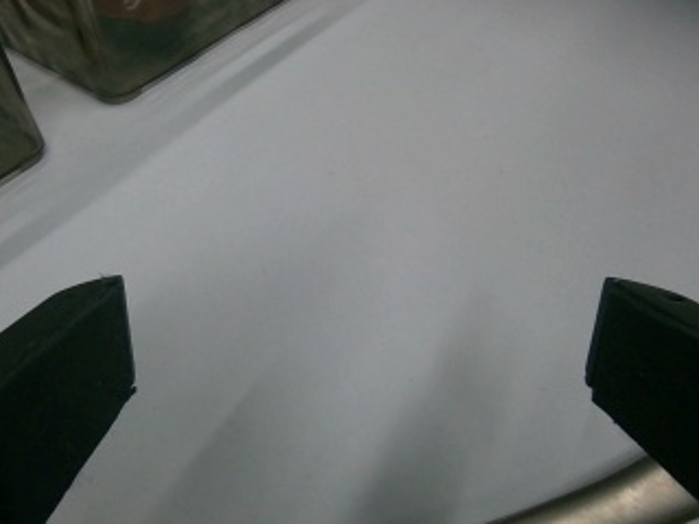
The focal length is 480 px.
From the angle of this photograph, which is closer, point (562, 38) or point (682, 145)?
point (682, 145)

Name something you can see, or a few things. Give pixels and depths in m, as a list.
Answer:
- spoon [606,494]: 0.122 m

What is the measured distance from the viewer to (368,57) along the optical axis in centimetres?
23.9

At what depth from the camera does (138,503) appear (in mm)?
111

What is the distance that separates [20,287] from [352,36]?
0.647ft

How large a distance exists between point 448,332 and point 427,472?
4.3 centimetres

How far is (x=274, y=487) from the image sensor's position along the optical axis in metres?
0.118

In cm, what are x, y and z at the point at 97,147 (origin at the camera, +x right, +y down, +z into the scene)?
(-9.9, -4.5, 17.9)

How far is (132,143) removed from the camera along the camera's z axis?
0.600 ft

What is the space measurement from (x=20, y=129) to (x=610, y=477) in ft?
0.692

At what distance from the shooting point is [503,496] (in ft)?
0.408

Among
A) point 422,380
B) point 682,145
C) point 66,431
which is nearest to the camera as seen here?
point 66,431

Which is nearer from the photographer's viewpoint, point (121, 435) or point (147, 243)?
point (121, 435)

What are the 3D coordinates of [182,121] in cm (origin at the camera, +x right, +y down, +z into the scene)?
(-7.0, -5.9, 19.4)

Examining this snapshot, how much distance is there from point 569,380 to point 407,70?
162 mm

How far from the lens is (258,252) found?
0.160m

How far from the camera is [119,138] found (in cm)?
18.3

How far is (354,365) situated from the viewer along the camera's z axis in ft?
0.460
